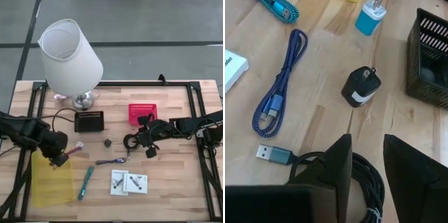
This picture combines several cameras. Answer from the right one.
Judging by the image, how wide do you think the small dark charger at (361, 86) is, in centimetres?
Approx. 5.1 centimetres.

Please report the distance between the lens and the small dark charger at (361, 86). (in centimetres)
Approx. 23.1 centimetres.

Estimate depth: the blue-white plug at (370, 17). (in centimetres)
Approx. 30.7 centimetres.

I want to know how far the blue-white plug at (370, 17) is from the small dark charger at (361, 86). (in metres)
Approx. 0.139 metres.

